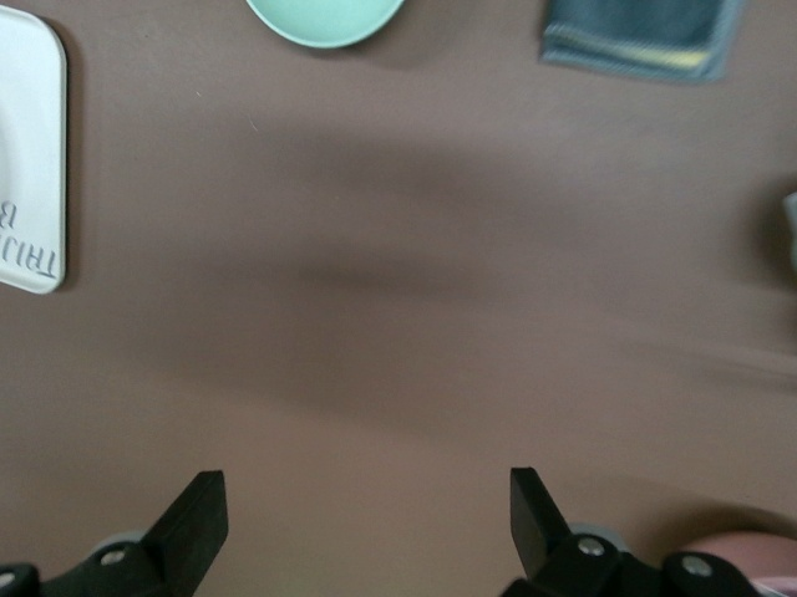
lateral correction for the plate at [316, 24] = left
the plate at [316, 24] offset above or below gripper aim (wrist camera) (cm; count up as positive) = +24.5
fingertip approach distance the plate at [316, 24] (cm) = 22.9
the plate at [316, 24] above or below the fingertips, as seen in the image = above
